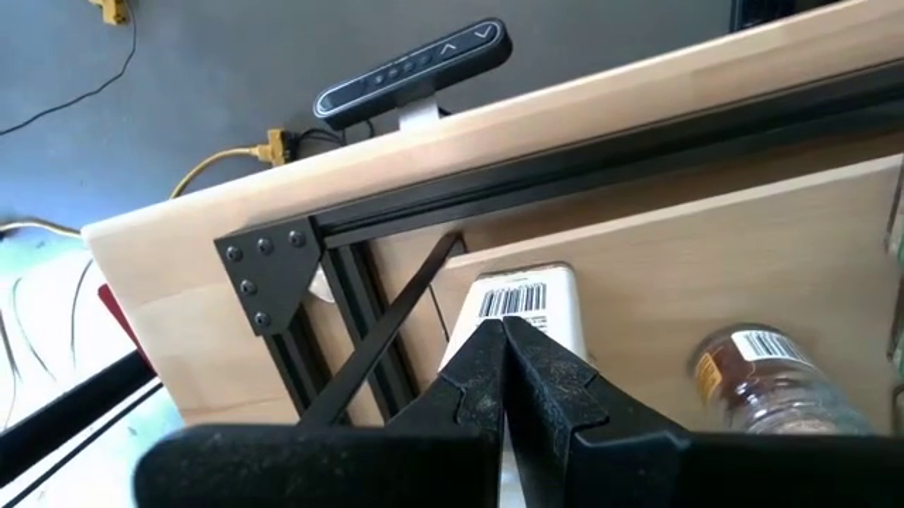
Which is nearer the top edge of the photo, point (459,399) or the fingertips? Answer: The fingertips.
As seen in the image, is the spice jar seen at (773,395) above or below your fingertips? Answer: Below.
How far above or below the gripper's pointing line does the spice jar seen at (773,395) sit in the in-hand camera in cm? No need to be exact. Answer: 3 cm down.
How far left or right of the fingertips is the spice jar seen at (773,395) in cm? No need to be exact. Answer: 9 cm to the right.
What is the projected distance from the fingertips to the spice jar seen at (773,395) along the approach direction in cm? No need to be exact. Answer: 2 cm.
